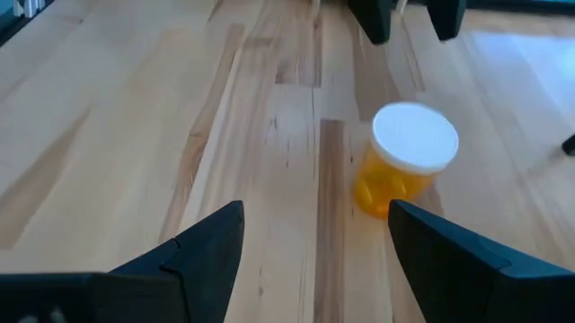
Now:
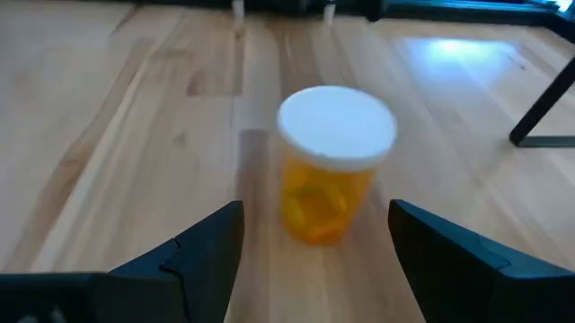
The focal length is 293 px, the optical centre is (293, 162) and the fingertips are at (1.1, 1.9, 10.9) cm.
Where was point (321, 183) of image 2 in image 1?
[388, 174]
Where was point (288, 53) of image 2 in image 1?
[361, 43]
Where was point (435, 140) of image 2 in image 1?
[489, 142]
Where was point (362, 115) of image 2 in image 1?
[434, 130]
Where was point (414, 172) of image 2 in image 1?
[465, 169]
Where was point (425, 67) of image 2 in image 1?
[491, 67]
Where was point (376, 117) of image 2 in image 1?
[443, 135]
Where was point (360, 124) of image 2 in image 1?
[432, 138]
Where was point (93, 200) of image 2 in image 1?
[217, 166]
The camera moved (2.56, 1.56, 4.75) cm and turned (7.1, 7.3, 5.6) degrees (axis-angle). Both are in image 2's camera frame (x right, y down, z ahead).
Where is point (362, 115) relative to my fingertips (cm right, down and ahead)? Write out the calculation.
In image 1: (434, 130)
Lens distortion: small
Without the rotation = (434, 130) rotated by (-7.1, -7.3, -5.6) degrees = (388, 156)
Parallax in y = 156 − 115 = 41 px
Pixels from centre = 156 − 162 = -6 px
Depth = (focal length × move down − pixels from centre × move ahead) / parallax = (293 × 1.56 − (-6) × 4.75) / 41 = (457.08 − (-28.5)) / 41 = 485.58 / 41 = 11.8 cm
Right of the camera = (x − centre x) × depth / focal length = (362 − 293) × 11.8 / 293 = 2.8 cm
Down from the camera = (y − centre y) × depth / focal length = (115 − 162) × 11.8 / 293 = -1.9 cm
Offset = (right, down, depth) − fingertips = (2.8, -1.9, 11.8) − (1.1, 1.9, 10.9) = (1.7, -3.8, 0.9) cm
Would closing now pinch that exact spot? no
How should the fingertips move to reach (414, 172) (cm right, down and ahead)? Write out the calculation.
In image 1: (465, 169)
Lens distortion: small
Without the rotation = (465, 169) rotated by (-7.1, -7.3, -5.6) degrees = (421, 190)
Parallax in y = 190 − 172 = 18 px
Pixels from centre = 190 − 162 = 28 px
Depth = (focal length × move down − pixels from centre × move ahead) / parallax = (293 × 1.56 − 28 × 4.75) / 18 = (457.08 − 133) / 18 = 324.08 / 18 = 18.0 cm
Right of the camera = (x − centre x) × depth / focal length = (414 − 293) × 18.0 / 293 = 7.4 cm
Down from the camera = (y − centre y) × depth / focal length = (172 − 162) × 18.0 / 293 = 0.6 cm
Offset = (right, down, depth) − fingertips = (7.4, 0.6, 18.0) − (1.1, 1.9, 10.9) = (6.3, -1.3, 7.1) cm
Would closing now pinch that exact spot? no
